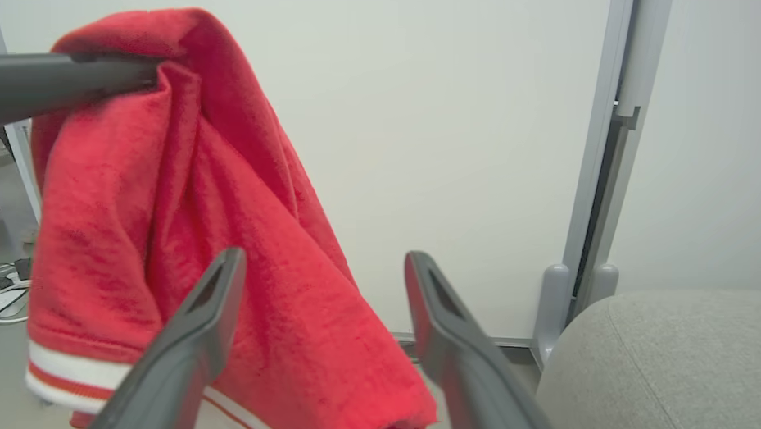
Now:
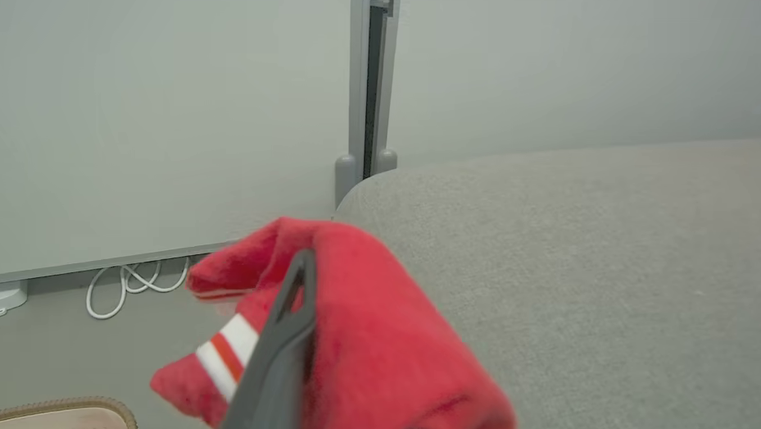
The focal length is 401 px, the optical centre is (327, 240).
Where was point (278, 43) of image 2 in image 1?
[508, 150]
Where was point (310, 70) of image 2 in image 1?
[536, 178]
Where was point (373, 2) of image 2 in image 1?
[615, 114]
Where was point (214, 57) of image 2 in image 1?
[443, 160]
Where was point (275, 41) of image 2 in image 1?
[506, 149]
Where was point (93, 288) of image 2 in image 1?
hidden
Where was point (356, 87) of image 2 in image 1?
[583, 197]
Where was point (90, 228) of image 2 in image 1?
hidden
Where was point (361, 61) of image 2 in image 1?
[592, 172]
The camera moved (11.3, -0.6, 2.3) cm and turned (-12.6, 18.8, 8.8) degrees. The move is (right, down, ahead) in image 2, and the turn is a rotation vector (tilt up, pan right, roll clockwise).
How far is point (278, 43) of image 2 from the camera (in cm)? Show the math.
In image 1: (508, 150)
Lens distortion: small
With the camera's turn undone = (508, 150) rotated by (12.6, -18.8, -8.8) degrees = (352, 45)
Shift in x = 352 − 278 = 74 px
Pixels from centre = 352 − 327 = 25 px
Depth = (focal length × move right − pixels from centre × move ahead) ÷ shift = (401 × 11.3 − 25 × 2.3) ÷ 74 = (4531.3 − 57.5) ÷ 74 = 4473.8 ÷ 74 = 60.5 cm
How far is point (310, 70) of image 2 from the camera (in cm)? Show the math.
In image 1: (536, 178)
Lens distortion: small
With the camera's turn undone = (536, 178) rotated by (12.6, -18.8, -8.8) degrees = (379, 73)
Shift in x = 379 − 310 = 69 px
Pixels from centre = 379 − 327 = 52 px
Depth = (focal length × move right − pixels from centre × move ahead) ÷ shift = (401 × 11.3 − 52 × 2.3) ÷ 69 = (4531.3 − 119.6) ÷ 69 = 4411.7 ÷ 69 = 63.9 cm
